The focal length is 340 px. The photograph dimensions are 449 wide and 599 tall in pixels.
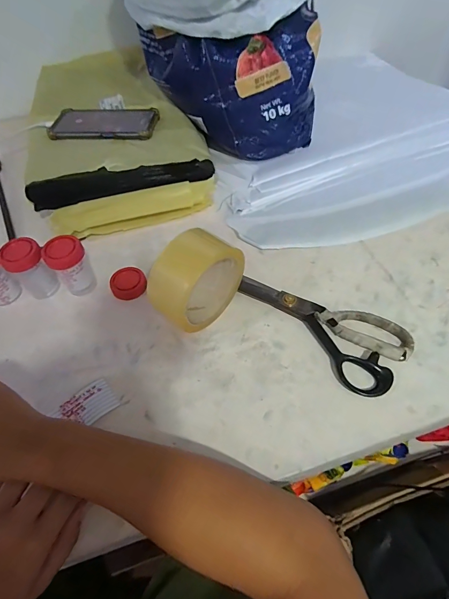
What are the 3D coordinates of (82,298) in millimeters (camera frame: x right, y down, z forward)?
(-177, -1, 420)

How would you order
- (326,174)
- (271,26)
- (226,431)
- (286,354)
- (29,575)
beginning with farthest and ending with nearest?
(326,174), (271,26), (286,354), (226,431), (29,575)

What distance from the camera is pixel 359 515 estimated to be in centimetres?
61.1

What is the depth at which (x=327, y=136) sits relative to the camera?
0.586 m

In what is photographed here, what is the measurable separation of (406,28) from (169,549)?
1.179m

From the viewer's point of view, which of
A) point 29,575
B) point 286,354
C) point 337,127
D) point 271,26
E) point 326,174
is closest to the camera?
point 29,575

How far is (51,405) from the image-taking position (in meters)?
0.337

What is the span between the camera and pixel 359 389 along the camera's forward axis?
332 mm

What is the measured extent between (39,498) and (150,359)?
5.96 inches

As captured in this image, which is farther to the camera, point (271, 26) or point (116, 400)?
point (271, 26)

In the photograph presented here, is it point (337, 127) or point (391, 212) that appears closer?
point (391, 212)

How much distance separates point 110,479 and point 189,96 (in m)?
0.522

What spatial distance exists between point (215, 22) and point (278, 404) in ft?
1.543

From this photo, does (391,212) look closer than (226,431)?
No

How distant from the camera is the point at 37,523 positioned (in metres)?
0.246

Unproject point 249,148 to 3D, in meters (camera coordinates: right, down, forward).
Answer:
(0.040, -0.241, 0.536)

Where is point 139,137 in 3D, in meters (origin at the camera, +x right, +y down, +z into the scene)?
(-0.131, -0.248, 0.516)

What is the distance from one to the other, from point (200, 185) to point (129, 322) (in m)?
0.231

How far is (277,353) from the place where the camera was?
36.3 cm

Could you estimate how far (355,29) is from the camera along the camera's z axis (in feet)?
2.836

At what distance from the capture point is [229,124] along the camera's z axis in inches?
20.17

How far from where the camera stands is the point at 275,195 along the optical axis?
0.514 metres

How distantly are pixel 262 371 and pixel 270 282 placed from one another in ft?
0.384
